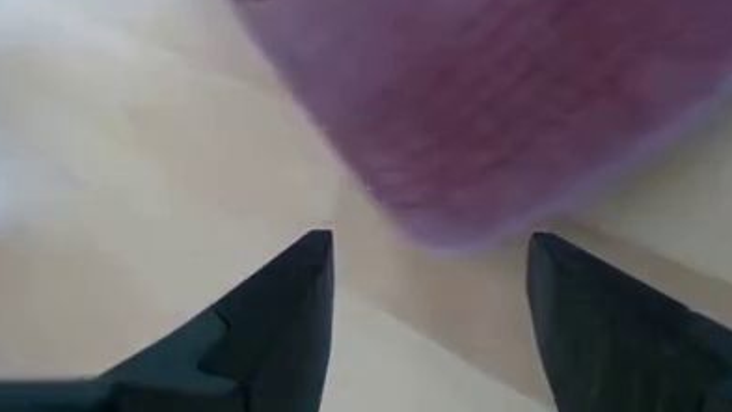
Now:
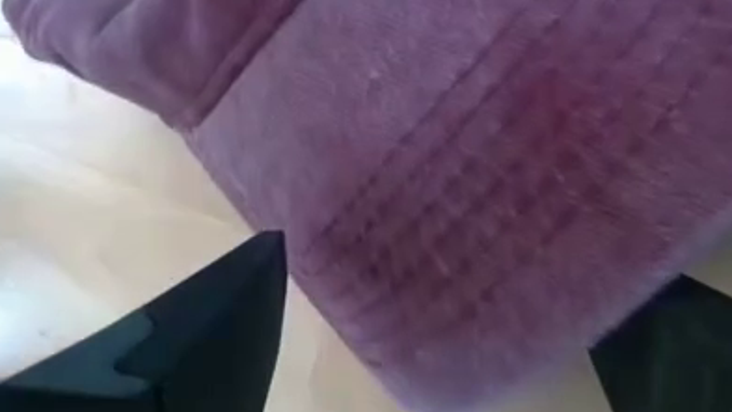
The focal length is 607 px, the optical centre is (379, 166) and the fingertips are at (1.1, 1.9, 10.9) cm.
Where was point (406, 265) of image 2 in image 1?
[454, 124]
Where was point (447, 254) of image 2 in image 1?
[490, 115]
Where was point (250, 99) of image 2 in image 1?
out of view
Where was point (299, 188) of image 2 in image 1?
[366, 55]
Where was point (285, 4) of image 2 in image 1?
out of view
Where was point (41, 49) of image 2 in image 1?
out of view
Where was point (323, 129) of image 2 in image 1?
[395, 8]
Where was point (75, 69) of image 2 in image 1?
out of view
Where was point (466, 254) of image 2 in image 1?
[506, 117]
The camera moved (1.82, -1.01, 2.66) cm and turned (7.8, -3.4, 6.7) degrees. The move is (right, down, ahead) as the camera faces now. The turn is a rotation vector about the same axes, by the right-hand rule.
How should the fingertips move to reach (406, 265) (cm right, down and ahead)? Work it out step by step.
Same point in image 1: (454, 124)
Lens distortion: small
Without the rotation = (454, 124) rotated by (-7.8, 3.4, -6.7) degrees = (490, 196)
Shift in x = 490 - 406 = 84 px
Pixels from centre = 490 - 379 = 111 px
Depth = (focal length * move right - pixels from centre * move ahead) / shift = (607 * 1.82 - 111 * 2.66) / 84 = (1104.74 - 295.26) / 84 = 809.48 / 84 = 9.6 cm
Right of the camera = (x - centre x) * depth / focal length = (406 - 379) * 9.6 / 607 = 0.4 cm
Down from the camera = (y - centre y) * depth / focal length = (265 - 166) * 9.6 / 607 = 1.6 cm
Offset = (right, down, depth) - fingertips = (0.4, 1.6, 9.6) - (1.1, 1.9, 10.9) = (-0.7, -0.3, -1.3) cm
Between the fingers? yes
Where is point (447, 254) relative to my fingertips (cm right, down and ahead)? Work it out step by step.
Same point in image 1: (490, 115)
Lens distortion: small
Without the rotation = (490, 115) rotated by (-7.8, 3.4, -6.7) degrees = (525, 183)
Shift in x = 525 - 447 = 78 px
Pixels from centre = 525 - 379 = 146 px
Depth = (focal length * move right - pixels from centre * move ahead) / shift = (607 * 1.82 - 146 * 2.66) / 78 = (1104.74 - 388.36) / 78 = 716.38 / 78 = 9.2 cm
Right of the camera = (x - centre x) * depth / focal length = (447 - 379) * 9.2 / 607 = 1.0 cm
Down from the camera = (y - centre y) * depth / focal length = (254 - 166) * 9.2 / 607 = 1.3 cm
Offset = (right, down, depth) - fingertips = (1.0, 1.3, 9.2) - (1.1, 1.9, 10.9) = (-0.1, -0.6, -1.7) cm
Between the fingers? maybe
